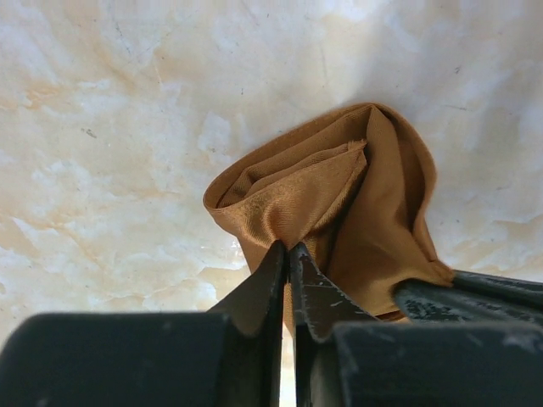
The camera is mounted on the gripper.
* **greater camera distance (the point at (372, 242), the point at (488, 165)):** The point at (488, 165).
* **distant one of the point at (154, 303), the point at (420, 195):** The point at (154, 303).
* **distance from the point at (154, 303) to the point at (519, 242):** 194 mm.
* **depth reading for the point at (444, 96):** 157 mm.
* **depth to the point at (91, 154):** 166 mm.
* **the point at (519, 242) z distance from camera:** 184 mm.
